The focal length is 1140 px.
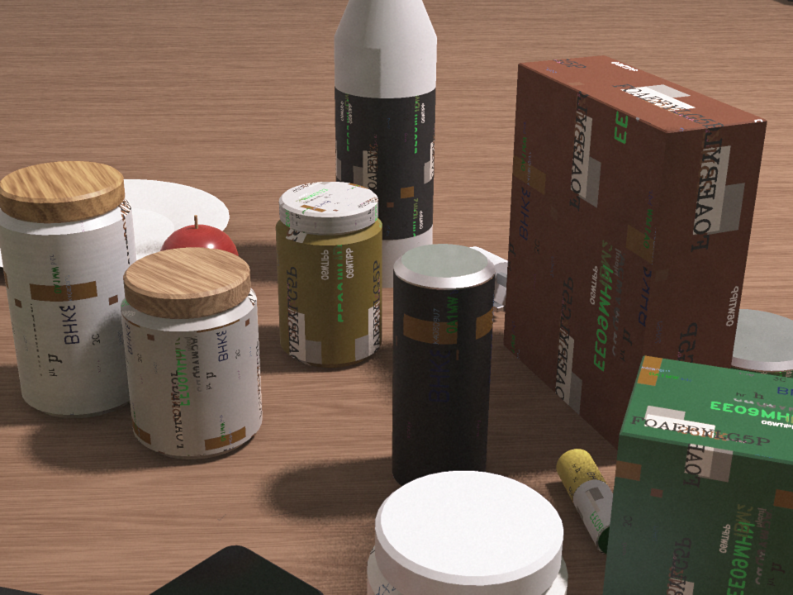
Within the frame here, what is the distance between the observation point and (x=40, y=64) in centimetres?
154.4

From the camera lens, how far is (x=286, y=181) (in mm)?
1115

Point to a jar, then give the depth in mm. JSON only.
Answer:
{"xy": [330, 273], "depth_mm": 732}

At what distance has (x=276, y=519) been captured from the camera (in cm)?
61.2

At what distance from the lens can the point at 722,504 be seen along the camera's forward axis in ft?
1.225

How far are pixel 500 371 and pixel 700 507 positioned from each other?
0.391 m

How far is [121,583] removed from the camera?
56.3cm

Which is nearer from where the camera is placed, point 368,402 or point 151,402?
point 151,402

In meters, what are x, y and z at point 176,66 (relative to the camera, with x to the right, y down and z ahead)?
(-0.297, -0.311, 1.541)

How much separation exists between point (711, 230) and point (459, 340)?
15.4cm

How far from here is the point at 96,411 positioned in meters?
0.700

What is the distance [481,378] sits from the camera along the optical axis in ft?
1.979

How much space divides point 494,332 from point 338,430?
17.1cm

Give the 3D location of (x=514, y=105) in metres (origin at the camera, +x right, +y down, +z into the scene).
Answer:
(0.142, -0.231, 1.376)

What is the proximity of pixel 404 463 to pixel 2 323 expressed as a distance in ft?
1.176

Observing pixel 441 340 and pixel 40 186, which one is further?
pixel 40 186

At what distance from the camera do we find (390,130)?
834 mm

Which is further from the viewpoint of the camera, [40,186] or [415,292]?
[40,186]
